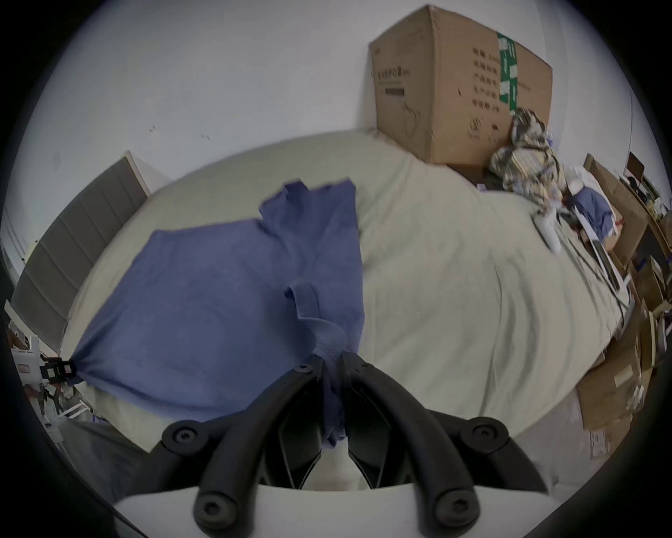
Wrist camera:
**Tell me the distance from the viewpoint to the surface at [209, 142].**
790 millimeters

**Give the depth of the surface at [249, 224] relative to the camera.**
321 millimeters

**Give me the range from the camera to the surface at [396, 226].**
310 millimeters

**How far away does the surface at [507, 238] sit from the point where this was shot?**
273 millimeters

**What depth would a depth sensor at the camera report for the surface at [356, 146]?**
639 millimeters

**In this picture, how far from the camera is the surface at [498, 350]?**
161 millimeters

